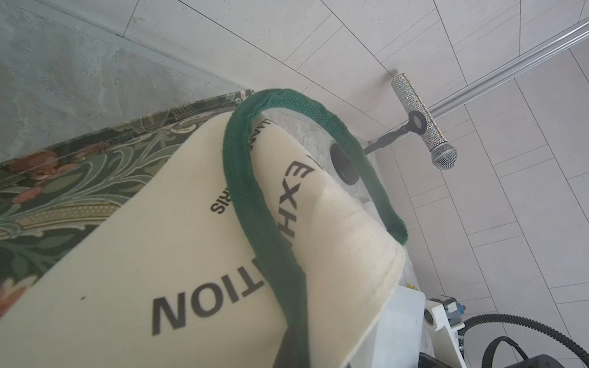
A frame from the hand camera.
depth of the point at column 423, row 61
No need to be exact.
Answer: 23 inches
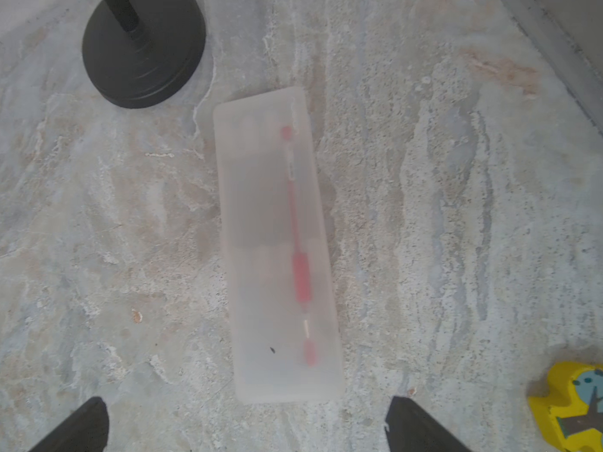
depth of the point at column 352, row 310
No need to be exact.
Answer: 8 inches
